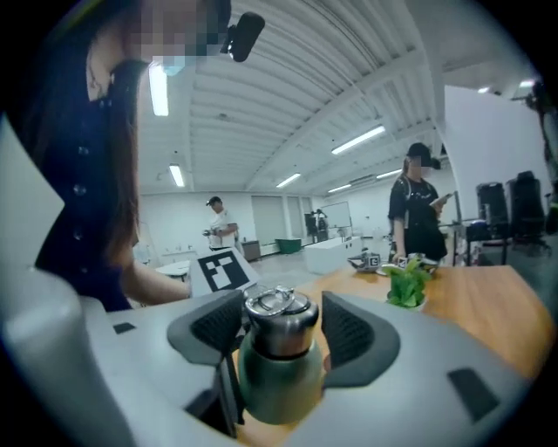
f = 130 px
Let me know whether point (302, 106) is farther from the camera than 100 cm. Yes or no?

Yes

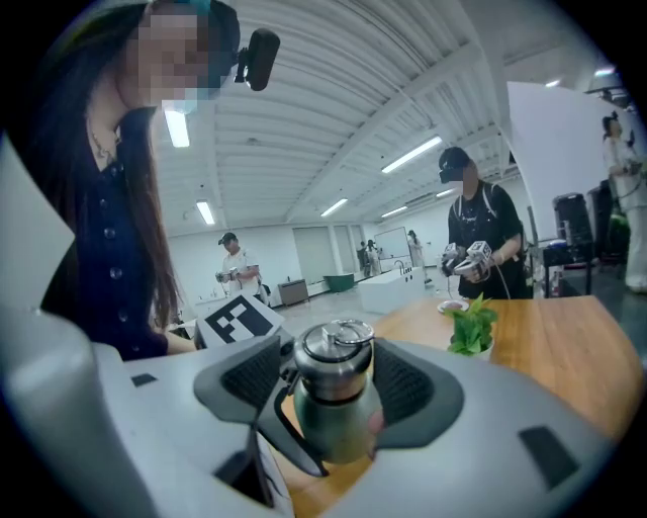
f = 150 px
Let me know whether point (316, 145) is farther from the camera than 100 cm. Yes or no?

Yes

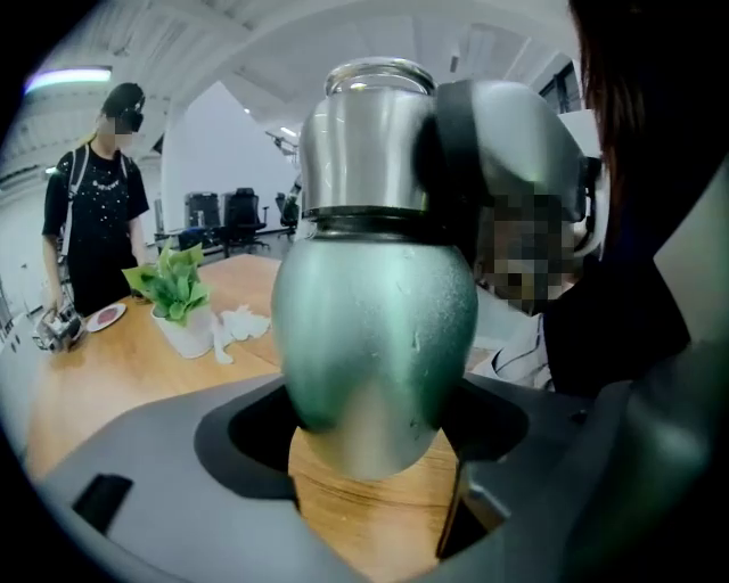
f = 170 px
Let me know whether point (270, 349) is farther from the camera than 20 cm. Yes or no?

Yes

